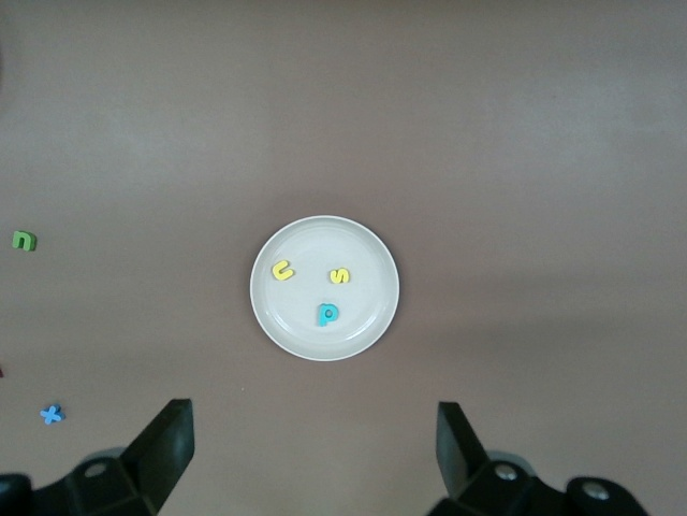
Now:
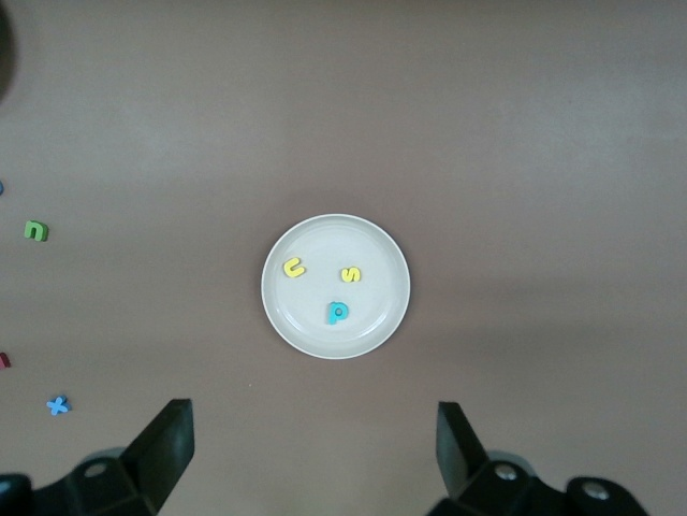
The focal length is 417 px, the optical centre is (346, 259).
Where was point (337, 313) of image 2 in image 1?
[327, 315]
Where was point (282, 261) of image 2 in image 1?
[271, 264]
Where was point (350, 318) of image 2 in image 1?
[340, 320]
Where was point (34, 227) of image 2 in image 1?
[22, 237]
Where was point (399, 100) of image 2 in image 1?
[383, 100]
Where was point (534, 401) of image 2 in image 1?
[527, 397]
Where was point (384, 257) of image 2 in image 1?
[373, 257]
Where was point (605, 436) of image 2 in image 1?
[600, 431]
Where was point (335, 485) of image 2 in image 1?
[331, 486]
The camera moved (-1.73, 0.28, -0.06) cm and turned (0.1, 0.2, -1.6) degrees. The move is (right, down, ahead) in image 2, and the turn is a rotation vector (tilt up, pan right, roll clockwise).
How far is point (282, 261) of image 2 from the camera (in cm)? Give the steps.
Match in image 1: (271, 264)
Lens distortion: small
Without the rotation = (271, 264) rotated by (-0.1, -0.2, 1.6) degrees = (269, 263)
Disparity in x = 269 - 282 = -13 px
Pixels from centre = 269 - 346 = -77 px
Depth = (focal length * move right - pixels from centre * move ahead) / disparity = (417 * (-1.73) - (-77) * (-0.06)) / (-13) = (-721.41 - 4.62) / (-13) = -726.03 / (-13) = 55.8 cm
